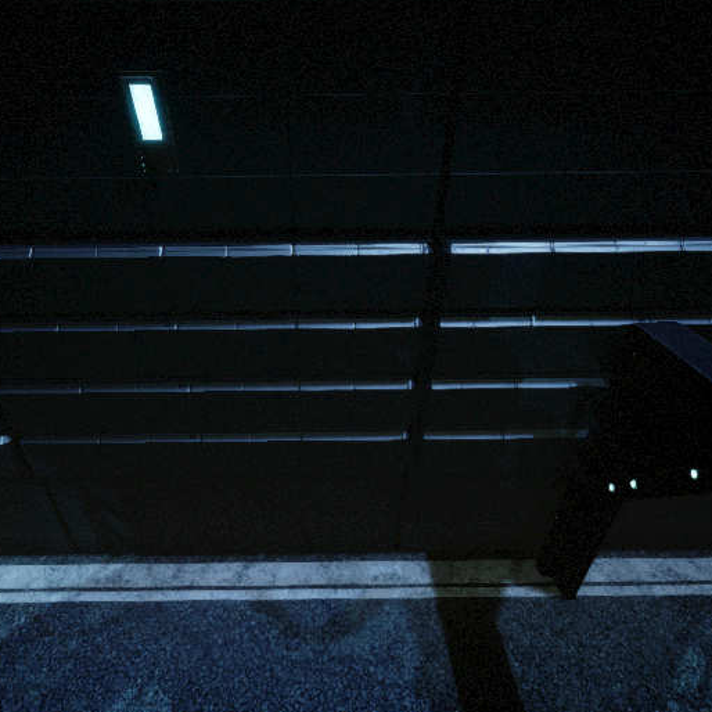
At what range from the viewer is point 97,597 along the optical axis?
7.29 metres

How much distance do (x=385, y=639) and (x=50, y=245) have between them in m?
7.39

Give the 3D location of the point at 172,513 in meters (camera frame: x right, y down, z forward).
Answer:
(-3.22, 2.75, 7.46)

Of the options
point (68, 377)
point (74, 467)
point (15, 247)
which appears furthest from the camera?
point (74, 467)

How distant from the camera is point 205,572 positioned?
7805 millimetres

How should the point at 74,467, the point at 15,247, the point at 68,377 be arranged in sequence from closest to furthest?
the point at 15,247 < the point at 68,377 < the point at 74,467

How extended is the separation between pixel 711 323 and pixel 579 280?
6.35 ft

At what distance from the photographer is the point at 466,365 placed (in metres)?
6.04

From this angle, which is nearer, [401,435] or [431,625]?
[401,435]

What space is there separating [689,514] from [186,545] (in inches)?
357

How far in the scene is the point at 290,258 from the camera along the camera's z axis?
5.11m

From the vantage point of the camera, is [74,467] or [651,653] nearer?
[74,467]

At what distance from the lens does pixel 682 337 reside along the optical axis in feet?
18.1

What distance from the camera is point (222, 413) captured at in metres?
6.17

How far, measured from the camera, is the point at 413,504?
7711mm

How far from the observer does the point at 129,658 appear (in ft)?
21.4

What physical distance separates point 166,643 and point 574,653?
6400mm

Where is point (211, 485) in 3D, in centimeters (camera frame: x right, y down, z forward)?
(-243, 216, 718)

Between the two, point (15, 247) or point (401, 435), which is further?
point (401, 435)

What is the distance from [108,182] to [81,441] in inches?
150

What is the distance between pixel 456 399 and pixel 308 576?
14.3ft

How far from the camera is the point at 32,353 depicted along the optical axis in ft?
18.0

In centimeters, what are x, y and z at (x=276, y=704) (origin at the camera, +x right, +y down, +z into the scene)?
(-115, 500, 616)
